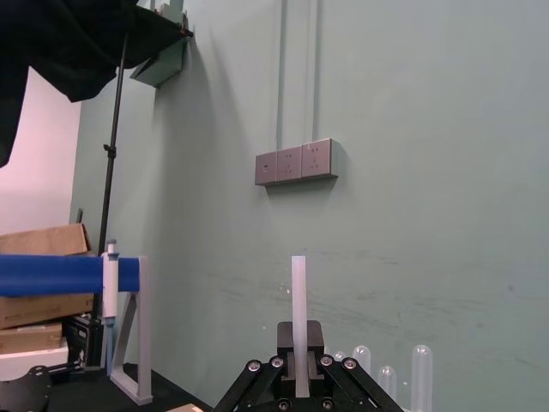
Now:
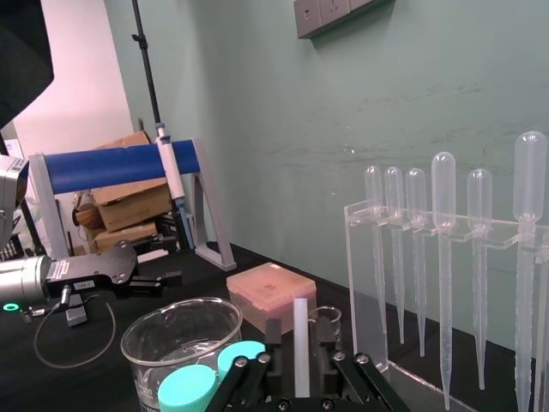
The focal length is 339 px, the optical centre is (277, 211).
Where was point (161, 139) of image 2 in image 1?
[109, 255]
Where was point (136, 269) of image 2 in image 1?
[46, 407]
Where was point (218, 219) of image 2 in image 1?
[145, 344]
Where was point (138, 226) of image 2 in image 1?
[40, 325]
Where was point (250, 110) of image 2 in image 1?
[199, 231]
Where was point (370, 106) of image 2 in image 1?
[308, 254]
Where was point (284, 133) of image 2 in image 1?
[226, 260]
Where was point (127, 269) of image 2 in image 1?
[37, 406]
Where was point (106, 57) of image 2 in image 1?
[66, 146]
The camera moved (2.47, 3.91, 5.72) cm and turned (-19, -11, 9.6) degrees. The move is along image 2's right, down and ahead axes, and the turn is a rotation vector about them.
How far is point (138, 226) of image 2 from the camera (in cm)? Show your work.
Same point in image 1: (40, 325)
Lens distortion: small
With the camera's turn undone = (40, 325) rotated by (19, 11, -9.6) degrees = (147, 230)
Shift in x = 147 − 138 = 9 px, too small to triangulate
Estimated depth ≈ 185.6 cm
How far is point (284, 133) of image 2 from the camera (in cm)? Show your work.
Same point in image 1: (226, 260)
Lens distortion: small
With the camera's turn undone = (226, 260) rotated by (19, 11, -9.6) degrees = (291, 149)
Shift in y = 149 − 133 = 16 px
Pixels from centre = 149 − 211 = -62 px
Depth = (focal length × move down − pixels from centre × move ahead) ÷ shift = (339 × 3.91 − (-62) × 5.72) ÷ 16 = (1325.49 − (-354.64)) ÷ 16 = 1680.13 ÷ 16 = 105.0 cm
